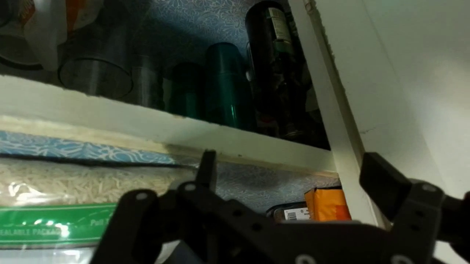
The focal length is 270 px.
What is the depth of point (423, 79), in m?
0.215
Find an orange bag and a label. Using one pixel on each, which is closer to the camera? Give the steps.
Orange bag: pixel (325, 200), depth: about 30.1 cm
Label: pixel (54, 224), depth: about 13.4 cm
Comparison: 13.4 < 30.1
Closer: label
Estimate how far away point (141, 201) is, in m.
0.104
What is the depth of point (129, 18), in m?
0.415
